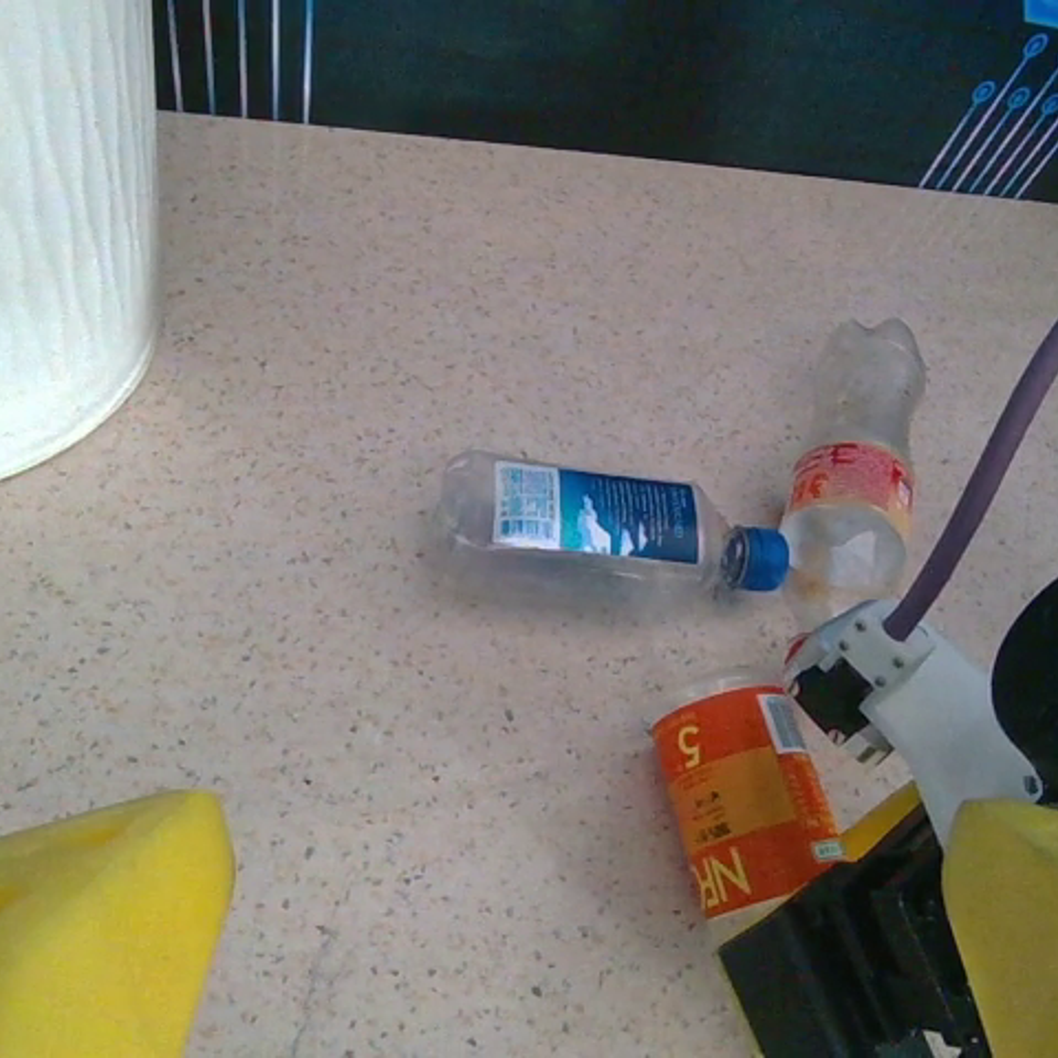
longest side of the bottle at x=532, y=530 (mm): 162
depth at the bottle at x=532, y=530 (mm): 356
